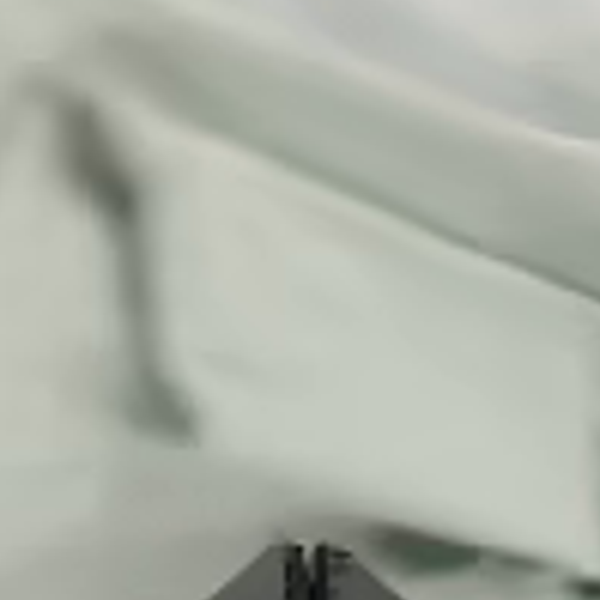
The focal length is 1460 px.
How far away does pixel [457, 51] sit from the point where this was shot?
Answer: Seen from the camera, pixel [457, 51] lies at a depth of 18.1 in.
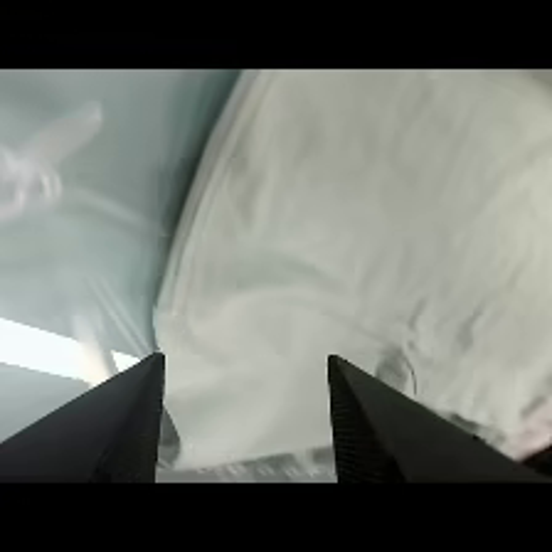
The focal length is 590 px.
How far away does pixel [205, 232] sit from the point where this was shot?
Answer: Seen from the camera, pixel [205, 232] lies at a depth of 9.2 in.
